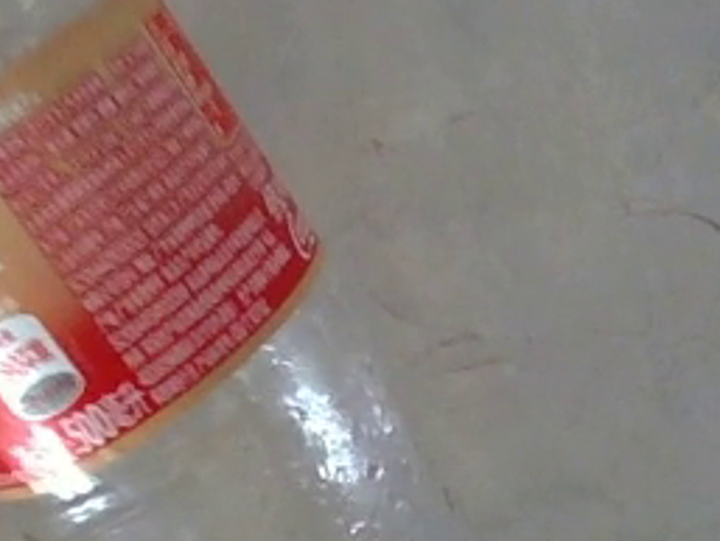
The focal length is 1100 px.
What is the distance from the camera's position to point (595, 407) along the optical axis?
0.248 m

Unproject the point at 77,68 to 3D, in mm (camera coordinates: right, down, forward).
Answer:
(-33, -24, 131)

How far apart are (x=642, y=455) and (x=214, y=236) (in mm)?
150

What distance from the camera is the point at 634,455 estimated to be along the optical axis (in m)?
0.254

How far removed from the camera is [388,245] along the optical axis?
8.70 inches

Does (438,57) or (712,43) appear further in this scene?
(712,43)

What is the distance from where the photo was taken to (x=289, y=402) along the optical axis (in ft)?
0.504

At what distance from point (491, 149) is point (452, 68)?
18 millimetres

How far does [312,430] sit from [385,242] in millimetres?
69

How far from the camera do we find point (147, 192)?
0.133 m

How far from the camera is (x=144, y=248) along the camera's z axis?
0.435 feet

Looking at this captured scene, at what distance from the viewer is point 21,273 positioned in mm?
127

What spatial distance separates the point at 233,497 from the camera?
148mm

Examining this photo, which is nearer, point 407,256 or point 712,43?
point 407,256

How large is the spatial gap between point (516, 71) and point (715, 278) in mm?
72

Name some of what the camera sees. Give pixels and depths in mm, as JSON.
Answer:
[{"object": "red-labelled bottle", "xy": [79, 273], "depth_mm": 129}]

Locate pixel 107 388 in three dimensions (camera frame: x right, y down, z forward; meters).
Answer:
(-0.031, 0.014, 0.132)
